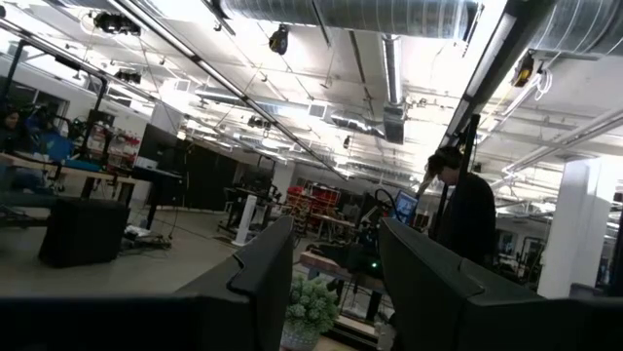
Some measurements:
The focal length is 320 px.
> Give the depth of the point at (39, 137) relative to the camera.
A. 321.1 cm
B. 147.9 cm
A
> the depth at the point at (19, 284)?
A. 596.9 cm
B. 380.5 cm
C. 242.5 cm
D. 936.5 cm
C
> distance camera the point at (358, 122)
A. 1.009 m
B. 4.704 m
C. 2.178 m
B
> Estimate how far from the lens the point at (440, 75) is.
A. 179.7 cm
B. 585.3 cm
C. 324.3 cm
C
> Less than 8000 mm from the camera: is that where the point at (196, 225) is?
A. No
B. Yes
B
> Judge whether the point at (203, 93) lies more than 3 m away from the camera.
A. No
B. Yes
B
